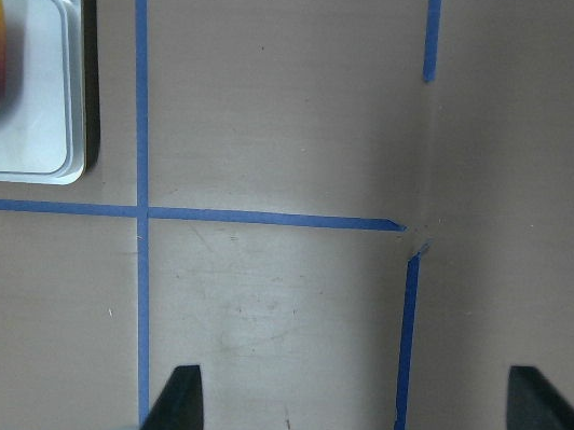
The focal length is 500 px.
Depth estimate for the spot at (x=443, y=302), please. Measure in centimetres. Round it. Approximately 46 centimetres
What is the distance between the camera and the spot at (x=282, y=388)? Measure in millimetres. Approximately 495 millimetres
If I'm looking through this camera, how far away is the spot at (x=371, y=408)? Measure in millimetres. Approximately 487 millimetres
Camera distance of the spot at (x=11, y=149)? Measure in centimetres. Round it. Approximately 46 centimetres
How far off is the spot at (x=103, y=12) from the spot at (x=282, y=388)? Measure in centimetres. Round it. Approximately 40 centimetres
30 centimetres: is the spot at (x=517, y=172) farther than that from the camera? Yes
